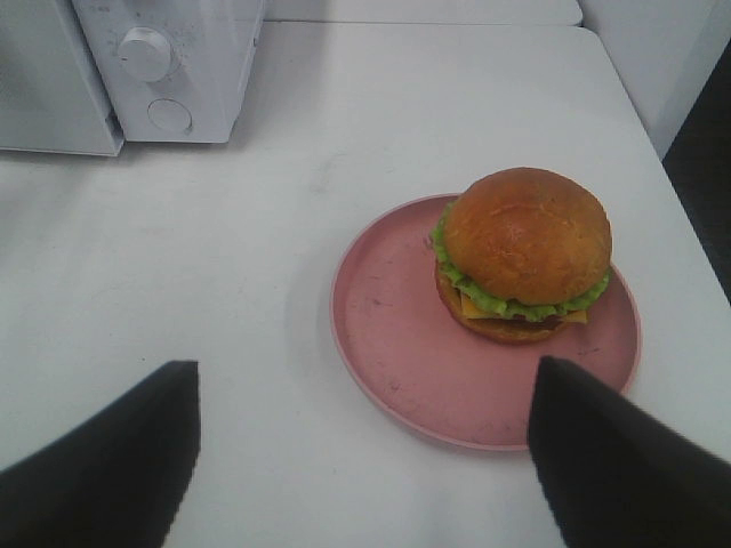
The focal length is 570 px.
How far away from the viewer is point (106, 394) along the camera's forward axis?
378mm

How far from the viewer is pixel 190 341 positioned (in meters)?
0.404

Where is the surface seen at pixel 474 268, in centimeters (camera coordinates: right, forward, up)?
(6.8, 35.3, -1.1)

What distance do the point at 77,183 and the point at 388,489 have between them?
0.377 m

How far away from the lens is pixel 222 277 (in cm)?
44.2

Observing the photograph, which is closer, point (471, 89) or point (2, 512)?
point (2, 512)

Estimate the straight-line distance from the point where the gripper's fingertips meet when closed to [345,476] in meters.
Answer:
0.248

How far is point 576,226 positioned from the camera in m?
0.332

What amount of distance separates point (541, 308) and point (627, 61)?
0.412 m

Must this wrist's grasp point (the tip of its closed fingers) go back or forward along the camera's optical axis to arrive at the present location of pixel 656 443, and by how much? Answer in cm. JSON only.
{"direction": "back", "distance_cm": 3.7}

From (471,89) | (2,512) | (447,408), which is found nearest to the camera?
(2,512)

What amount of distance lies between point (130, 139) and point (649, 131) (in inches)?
19.96

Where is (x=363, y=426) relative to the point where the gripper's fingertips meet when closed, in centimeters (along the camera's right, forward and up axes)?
(-0.1, 24.5, -8.1)

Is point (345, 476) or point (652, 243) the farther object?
point (652, 243)

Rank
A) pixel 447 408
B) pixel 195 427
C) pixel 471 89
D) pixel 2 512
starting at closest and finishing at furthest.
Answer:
1. pixel 2 512
2. pixel 195 427
3. pixel 447 408
4. pixel 471 89

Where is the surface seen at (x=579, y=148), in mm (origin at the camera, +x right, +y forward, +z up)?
(208, 555, 99)

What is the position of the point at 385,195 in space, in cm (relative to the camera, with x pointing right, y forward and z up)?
(1.8, 50.5, 4.9)

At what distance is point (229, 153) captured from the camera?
53.9cm

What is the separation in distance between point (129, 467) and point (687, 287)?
1.501 feet

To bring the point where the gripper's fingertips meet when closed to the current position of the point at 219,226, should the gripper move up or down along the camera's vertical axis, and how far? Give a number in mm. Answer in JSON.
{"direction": "up", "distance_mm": 52}

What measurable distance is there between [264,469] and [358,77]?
432 millimetres

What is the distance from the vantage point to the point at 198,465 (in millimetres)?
349

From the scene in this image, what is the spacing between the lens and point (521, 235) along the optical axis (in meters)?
0.337

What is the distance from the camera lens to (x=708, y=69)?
1.716ft

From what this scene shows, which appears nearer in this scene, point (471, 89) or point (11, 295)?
point (11, 295)

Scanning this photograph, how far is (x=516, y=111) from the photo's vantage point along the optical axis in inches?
23.33

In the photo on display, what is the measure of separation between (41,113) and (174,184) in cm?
12.6
